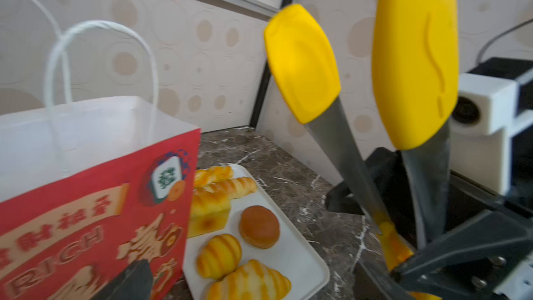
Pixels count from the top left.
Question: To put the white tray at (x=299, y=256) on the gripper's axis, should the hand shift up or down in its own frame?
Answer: down

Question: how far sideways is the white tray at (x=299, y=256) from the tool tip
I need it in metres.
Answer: 0.104 right

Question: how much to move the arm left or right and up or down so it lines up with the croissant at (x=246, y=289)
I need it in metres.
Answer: 0.009 left, 0.252 down

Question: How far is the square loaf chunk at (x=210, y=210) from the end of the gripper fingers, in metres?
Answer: 0.342

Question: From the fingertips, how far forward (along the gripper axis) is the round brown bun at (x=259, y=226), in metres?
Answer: 0.271

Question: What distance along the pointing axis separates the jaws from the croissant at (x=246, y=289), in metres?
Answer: 0.146

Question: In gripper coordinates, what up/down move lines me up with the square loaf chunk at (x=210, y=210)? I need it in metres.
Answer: 0.203 down

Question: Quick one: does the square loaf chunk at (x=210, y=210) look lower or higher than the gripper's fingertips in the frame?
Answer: higher

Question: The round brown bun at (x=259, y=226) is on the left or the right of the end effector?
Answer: right

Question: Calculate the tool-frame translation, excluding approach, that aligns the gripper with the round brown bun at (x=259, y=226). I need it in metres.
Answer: 0.016 right, 0.252 down

